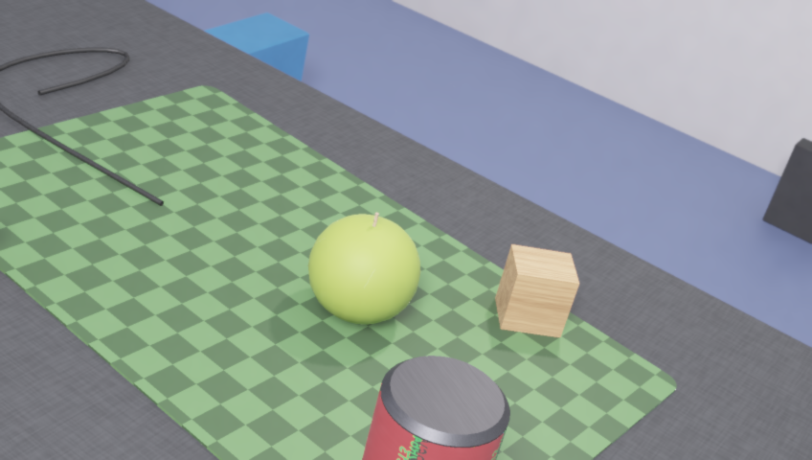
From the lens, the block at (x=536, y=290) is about 81.3 cm away.
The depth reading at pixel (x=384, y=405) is 55.2 cm.
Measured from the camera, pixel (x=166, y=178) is 90.8 cm away.
